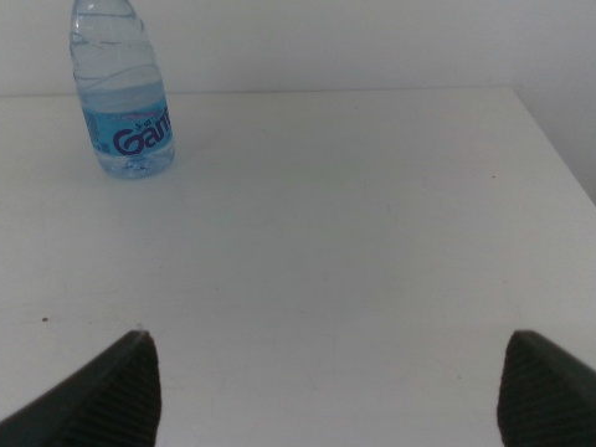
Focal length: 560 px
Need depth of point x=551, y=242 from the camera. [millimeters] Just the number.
389
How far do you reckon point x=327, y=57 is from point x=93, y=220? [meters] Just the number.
0.312
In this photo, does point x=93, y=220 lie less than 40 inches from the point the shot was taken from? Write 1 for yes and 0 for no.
1
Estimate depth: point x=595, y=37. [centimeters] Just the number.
58.0
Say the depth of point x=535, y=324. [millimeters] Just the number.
326
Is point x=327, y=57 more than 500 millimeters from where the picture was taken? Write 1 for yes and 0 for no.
1
